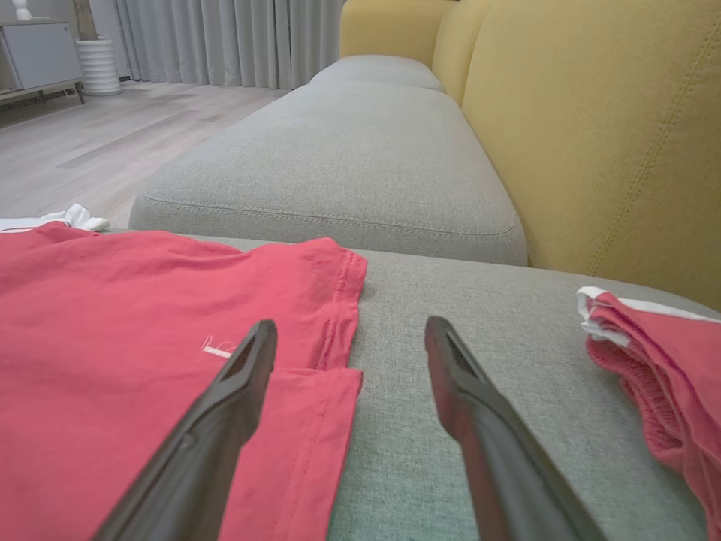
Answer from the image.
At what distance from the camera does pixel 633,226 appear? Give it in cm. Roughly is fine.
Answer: Approximately 41 centimeters.
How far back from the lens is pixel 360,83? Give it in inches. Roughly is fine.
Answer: Approximately 48 inches.
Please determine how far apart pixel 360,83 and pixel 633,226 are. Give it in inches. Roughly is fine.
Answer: Approximately 40 inches.
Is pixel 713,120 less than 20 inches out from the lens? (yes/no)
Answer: Yes.
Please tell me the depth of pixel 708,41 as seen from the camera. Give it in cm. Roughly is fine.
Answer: Approximately 33 centimeters.
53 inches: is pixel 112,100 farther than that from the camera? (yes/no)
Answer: Yes.
